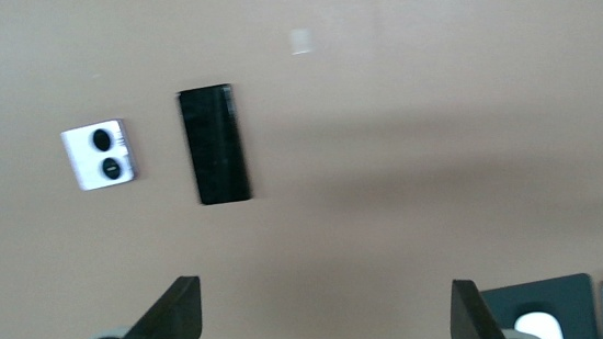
Does nudging the long black slab phone at 214,146 on its right side, as the camera sees it, move it farther or closer, relative to the lavender-white flip phone at 99,156?
closer

With a barrier placed midway between the lavender-white flip phone at 99,156 and the long black slab phone at 214,146, which side of it in the image, right or left, would the arm reach to grab the lavender-white flip phone at 99,156?
left

